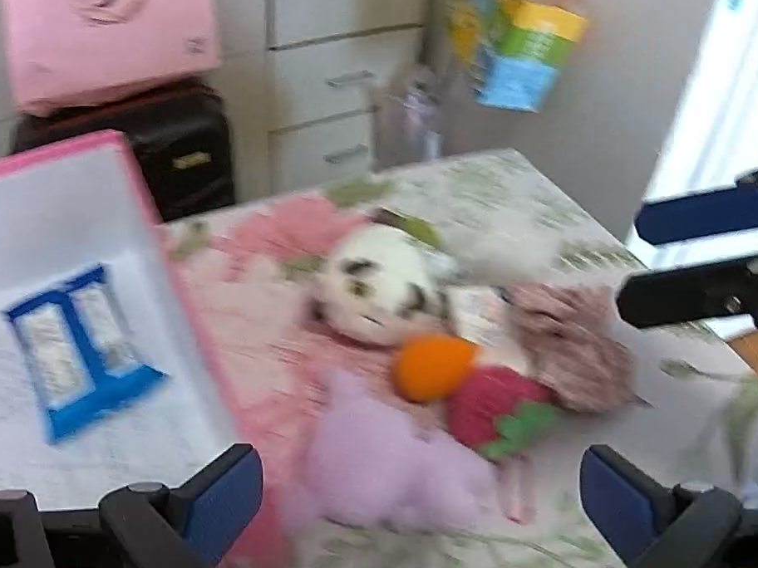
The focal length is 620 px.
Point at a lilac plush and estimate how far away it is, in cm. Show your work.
Position in the image: (368, 470)
Edges: (309, 446), (484, 513)
Size in pixels = sqrt((484 - 309)**2 + (513 - 446)**2) = 187 px
Physical size ~ 9.9 cm
Distance from the camera = focal length * physical size / size in pixels = 620 * 9.9 / 187 = 32.8 cm
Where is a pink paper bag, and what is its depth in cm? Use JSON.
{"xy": [105, 9], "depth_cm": 73.8}
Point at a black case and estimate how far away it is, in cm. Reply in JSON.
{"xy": [179, 136], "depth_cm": 84.5}
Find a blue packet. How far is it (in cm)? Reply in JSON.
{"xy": [86, 369], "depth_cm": 34.0}
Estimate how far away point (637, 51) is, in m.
0.782
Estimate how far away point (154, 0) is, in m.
0.767
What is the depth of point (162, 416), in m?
0.350
